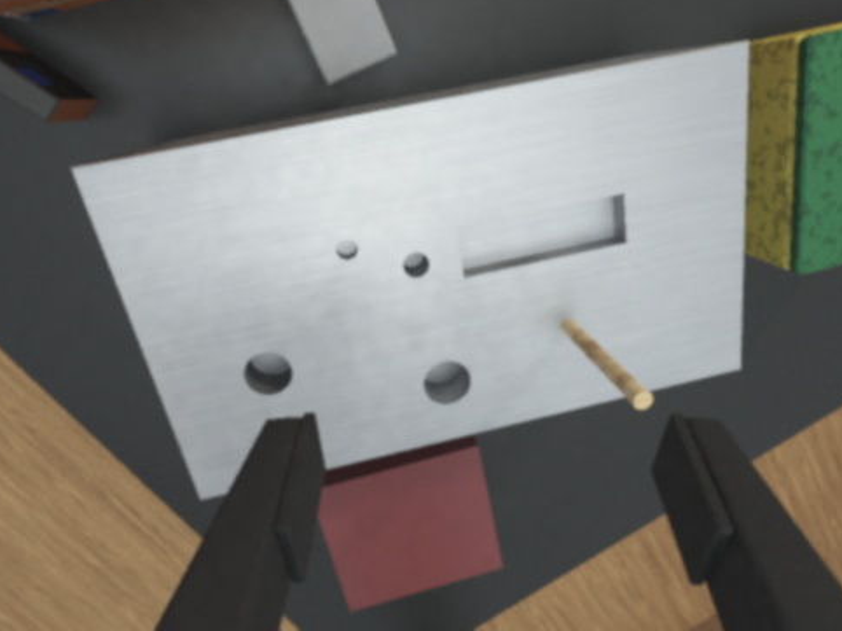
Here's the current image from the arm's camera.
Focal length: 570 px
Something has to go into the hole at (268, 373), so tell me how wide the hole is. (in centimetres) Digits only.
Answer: 1.4
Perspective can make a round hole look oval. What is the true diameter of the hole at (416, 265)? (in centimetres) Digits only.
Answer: 0.8
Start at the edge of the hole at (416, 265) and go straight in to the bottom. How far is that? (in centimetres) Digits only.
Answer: 1.2
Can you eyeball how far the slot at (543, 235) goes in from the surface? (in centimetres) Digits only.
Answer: 0.8
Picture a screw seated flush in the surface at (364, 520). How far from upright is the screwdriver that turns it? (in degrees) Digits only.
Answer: 0
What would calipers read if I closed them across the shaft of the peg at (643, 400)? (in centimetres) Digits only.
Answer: 0.5
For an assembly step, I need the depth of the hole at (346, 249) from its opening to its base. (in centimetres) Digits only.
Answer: 0.6
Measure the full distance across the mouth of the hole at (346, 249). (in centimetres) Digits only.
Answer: 0.6
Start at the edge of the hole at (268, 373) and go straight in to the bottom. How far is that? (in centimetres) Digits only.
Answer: 1.4
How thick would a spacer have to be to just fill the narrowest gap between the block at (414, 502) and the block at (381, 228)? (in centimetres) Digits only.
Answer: 1.9
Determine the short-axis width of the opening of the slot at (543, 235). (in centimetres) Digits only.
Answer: 1.6
